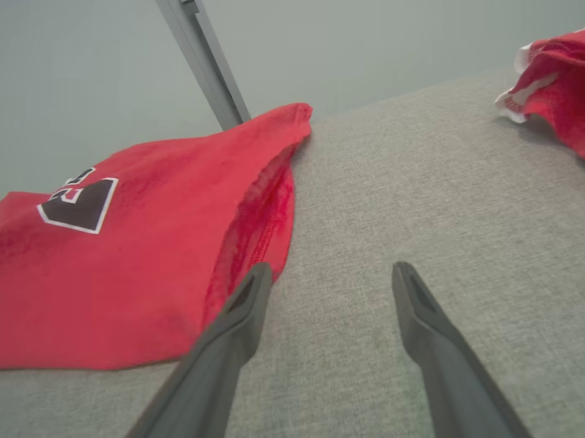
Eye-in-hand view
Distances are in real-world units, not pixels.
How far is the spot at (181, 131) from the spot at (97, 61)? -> I'd say 17.0 cm.
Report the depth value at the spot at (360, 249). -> Its depth is about 14.8 cm.
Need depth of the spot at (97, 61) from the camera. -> Roughly 57.1 cm from the viewpoint.
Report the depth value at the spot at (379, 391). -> Looks like 9.3 cm.
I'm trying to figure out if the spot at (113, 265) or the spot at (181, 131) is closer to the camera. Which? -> Closer: the spot at (113, 265)
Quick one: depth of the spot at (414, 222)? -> Somewhere near 15.2 cm.
